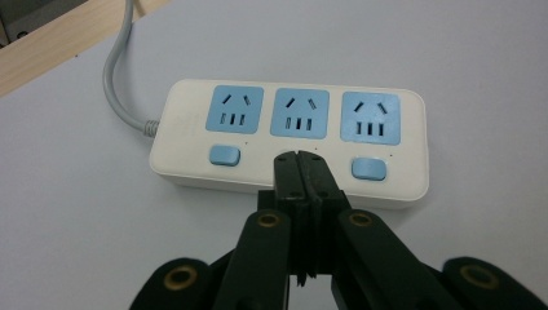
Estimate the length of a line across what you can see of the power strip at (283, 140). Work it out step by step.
Real size ≈ 16.4 cm
Edges: (157, 133), (426, 150)
Size in pixels = √((426 - 157)² + (150 - 133)²) = 270 px
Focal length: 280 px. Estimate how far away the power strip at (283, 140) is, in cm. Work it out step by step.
Distance from the camera = focal length · real size / size in pixels = 280 · 16.4 / 270 = 17.0 cm
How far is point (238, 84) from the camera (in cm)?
18.8
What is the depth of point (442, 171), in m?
0.183
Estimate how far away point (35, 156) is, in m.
0.223
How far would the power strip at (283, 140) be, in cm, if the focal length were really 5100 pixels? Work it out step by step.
Distance from the camera = focal length · real size / size in pixels = 5100 · 16.4 / 270 = 309.8 cm
